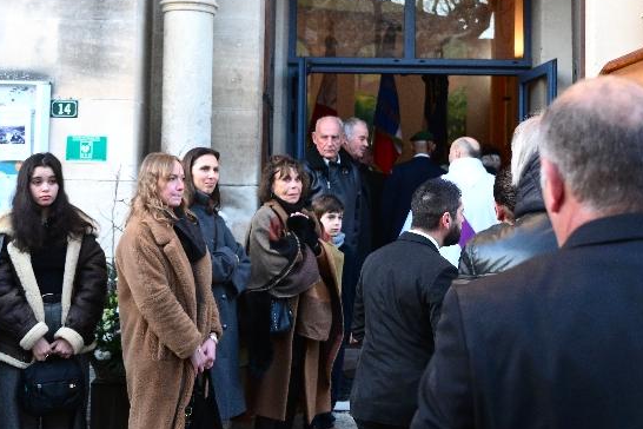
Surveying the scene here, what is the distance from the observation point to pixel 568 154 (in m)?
2.00

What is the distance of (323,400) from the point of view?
7930mm

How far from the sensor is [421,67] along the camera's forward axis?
1183 cm

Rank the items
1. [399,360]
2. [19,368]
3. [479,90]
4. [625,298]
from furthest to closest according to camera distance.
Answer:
[479,90] > [19,368] > [399,360] > [625,298]

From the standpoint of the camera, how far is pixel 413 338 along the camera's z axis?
4807 mm

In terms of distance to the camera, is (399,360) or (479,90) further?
(479,90)

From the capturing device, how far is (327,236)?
7941 mm

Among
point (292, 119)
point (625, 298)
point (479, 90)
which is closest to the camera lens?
point (625, 298)

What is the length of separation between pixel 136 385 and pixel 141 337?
0.81 ft

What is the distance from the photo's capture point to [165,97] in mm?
8963

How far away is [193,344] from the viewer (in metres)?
6.15

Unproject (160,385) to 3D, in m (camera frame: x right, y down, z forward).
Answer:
(-0.81, 0.86, 6.23)

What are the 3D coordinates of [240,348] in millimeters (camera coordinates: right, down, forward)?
(-490, 814, 7532)

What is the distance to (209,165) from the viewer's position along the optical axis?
7.16m

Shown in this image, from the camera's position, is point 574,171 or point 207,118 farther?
point 207,118

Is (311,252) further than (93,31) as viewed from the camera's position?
No

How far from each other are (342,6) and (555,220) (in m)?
10.9

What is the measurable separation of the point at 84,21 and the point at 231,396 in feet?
10.6

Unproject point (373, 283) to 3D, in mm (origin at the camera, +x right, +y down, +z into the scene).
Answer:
(212, 278, 4982)

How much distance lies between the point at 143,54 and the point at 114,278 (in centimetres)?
199

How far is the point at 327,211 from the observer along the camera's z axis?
311 inches

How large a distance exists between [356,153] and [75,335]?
4.09 metres

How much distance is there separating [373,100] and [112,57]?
6.07m
